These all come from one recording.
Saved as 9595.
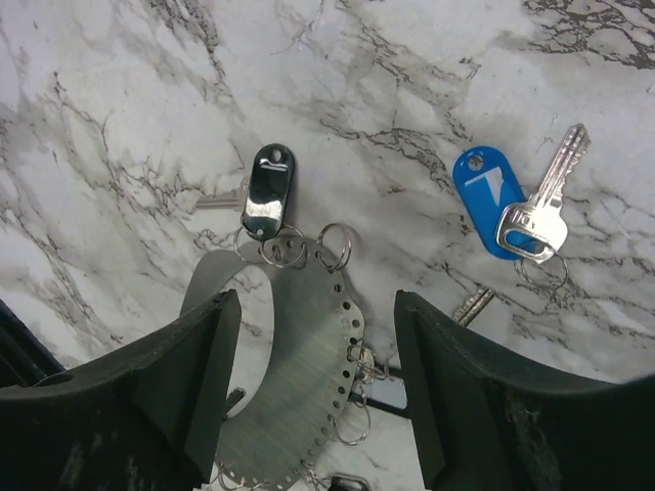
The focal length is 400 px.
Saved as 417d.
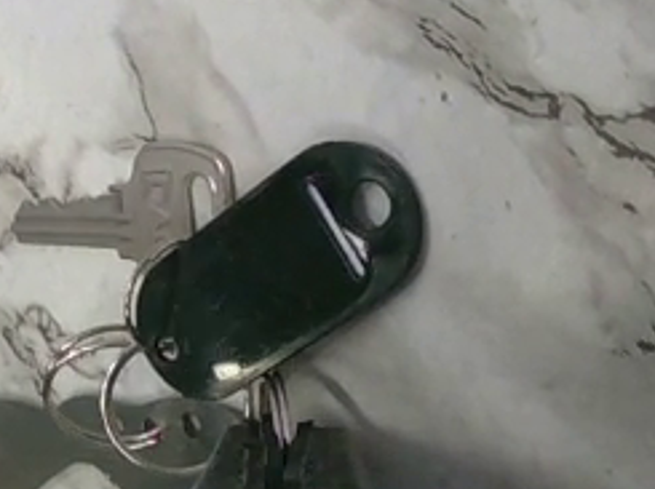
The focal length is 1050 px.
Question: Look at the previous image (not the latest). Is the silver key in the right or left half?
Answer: right

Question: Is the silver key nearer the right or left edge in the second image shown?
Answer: left

